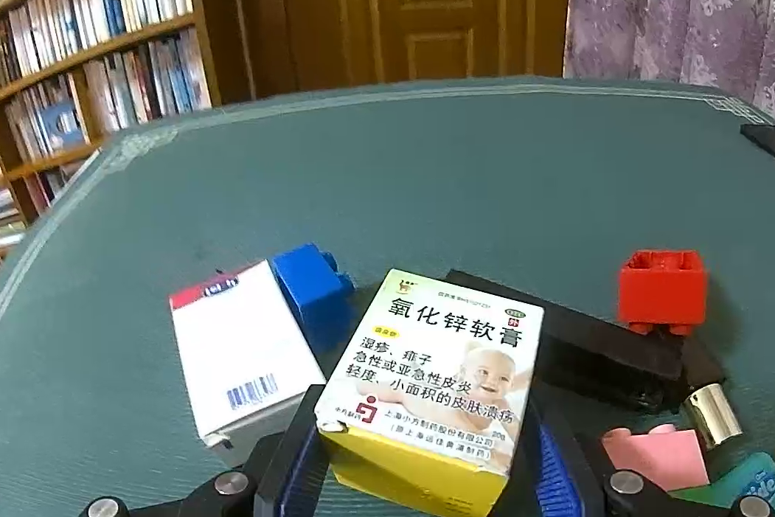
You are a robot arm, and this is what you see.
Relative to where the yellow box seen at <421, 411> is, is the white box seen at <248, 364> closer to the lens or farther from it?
farther
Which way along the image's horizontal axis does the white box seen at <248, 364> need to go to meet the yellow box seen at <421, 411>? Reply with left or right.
right
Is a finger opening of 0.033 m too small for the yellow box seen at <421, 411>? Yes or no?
yes
